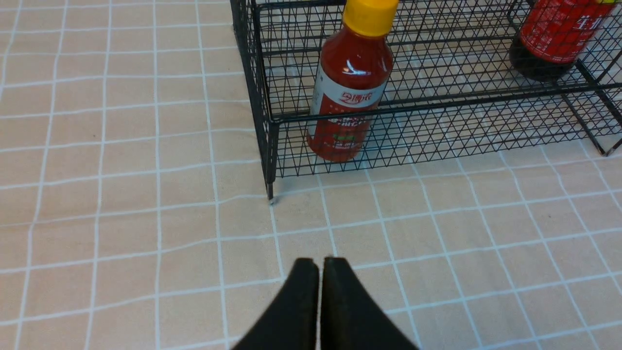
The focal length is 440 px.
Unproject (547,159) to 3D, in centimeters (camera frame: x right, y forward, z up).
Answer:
(24.2, 45.5, 2.1)

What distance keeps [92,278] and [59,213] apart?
6.8 centimetres

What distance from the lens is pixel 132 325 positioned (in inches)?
12.83

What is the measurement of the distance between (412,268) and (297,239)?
0.101 m

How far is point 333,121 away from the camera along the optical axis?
0.332m

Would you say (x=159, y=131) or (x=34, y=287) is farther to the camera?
(x=159, y=131)

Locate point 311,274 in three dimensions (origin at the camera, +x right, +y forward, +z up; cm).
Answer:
(0.0, 10.2, -2.2)

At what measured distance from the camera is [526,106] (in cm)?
49.3

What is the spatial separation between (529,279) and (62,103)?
46.1 centimetres

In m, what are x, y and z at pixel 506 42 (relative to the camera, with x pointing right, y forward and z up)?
(0.242, 0.552, 0.173)

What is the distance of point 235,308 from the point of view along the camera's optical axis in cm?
34.0

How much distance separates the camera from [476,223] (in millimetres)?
405

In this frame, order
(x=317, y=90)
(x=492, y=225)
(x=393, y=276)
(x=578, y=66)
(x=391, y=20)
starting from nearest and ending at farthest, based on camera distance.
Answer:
(x=391, y=20)
(x=317, y=90)
(x=393, y=276)
(x=492, y=225)
(x=578, y=66)

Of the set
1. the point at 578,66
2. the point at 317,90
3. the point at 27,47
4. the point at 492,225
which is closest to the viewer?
the point at 317,90

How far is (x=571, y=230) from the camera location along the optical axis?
0.412m

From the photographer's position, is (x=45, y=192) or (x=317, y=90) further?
(x=45, y=192)

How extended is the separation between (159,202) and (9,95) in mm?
197

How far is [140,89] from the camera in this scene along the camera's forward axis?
0.447 metres

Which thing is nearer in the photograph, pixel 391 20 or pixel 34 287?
pixel 391 20

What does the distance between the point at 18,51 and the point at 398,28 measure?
1.396ft

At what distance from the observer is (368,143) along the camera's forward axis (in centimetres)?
44.1

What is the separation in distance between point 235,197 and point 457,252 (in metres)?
0.201

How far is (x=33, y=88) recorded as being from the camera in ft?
1.424
